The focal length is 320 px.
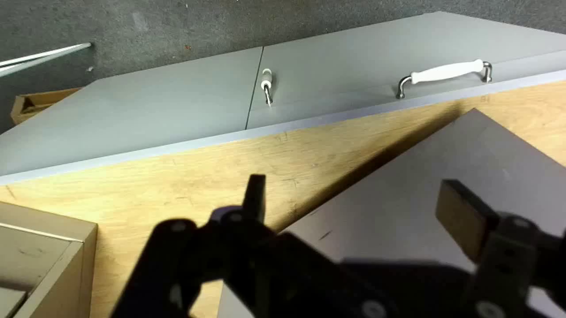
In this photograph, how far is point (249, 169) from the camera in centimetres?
44.8
